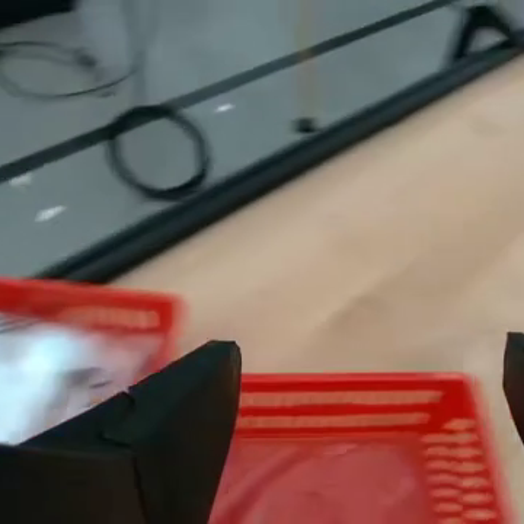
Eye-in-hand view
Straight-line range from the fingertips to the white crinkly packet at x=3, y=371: 15.3 cm.
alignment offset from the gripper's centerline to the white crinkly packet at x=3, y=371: Left by 13.5 cm, down by 4.4 cm.
